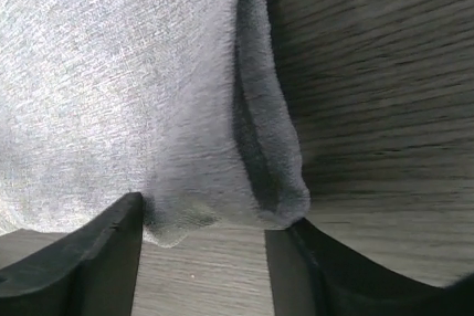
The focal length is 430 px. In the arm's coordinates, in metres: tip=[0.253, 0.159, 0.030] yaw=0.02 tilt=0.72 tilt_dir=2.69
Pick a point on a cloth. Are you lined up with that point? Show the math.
Cloth: pixel (82, 31)
Spot straight below the gripper: (202, 205)
Error right in the image ≈ -0.064 m
Error up in the image ≈ 0.046 m
Image right, in the arm's axes = (cos(yaw), sin(yaw)) = (cos(0.02), sin(0.02)) = (1.000, 0.020)
Image up, in the arm's axes = (-sin(yaw), cos(yaw)) = (-0.020, 1.000)
Move = error right × image right + error up × image up = -0.064 × (1.000, 0.020) + 0.046 × (-0.020, 1.000) = (-0.065, 0.045) m
New position = tip + move = (0.253, 0.159) + (-0.065, 0.045) = (0.188, 0.204) m
Distance to move = √((-0.065)² + 0.045²) = 0.079 m
Lined up (within 0.02 m)? 0.079 ≥ 0.02, so no
